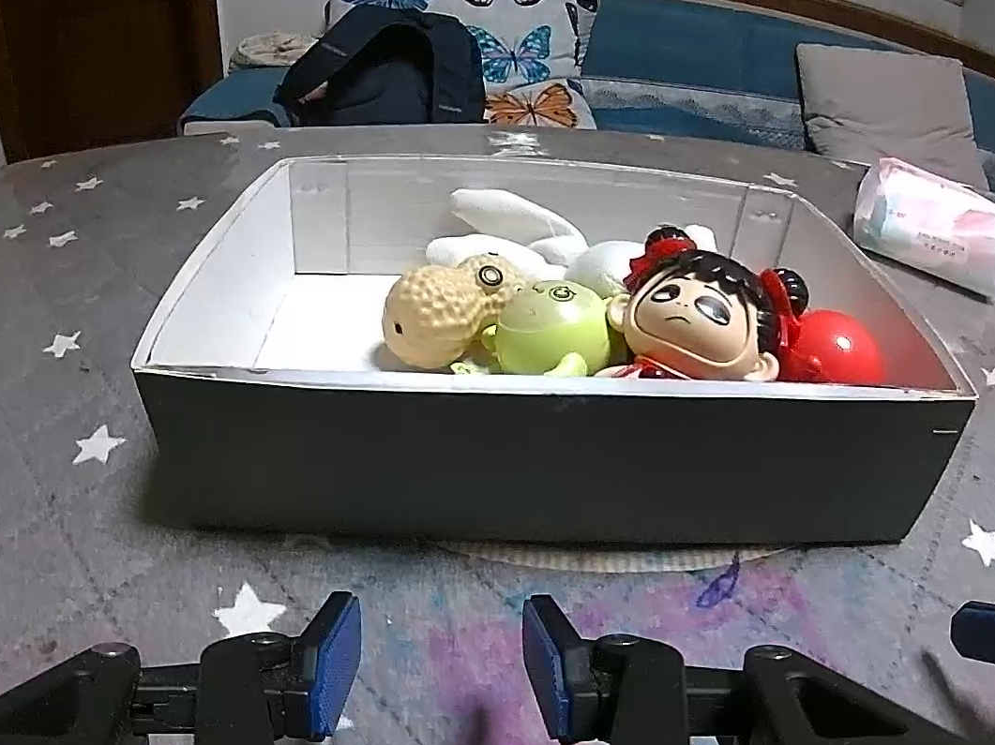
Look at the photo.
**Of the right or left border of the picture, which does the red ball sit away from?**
left

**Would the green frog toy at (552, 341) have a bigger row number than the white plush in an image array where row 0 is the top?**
yes

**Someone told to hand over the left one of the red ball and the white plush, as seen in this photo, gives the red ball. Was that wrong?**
yes

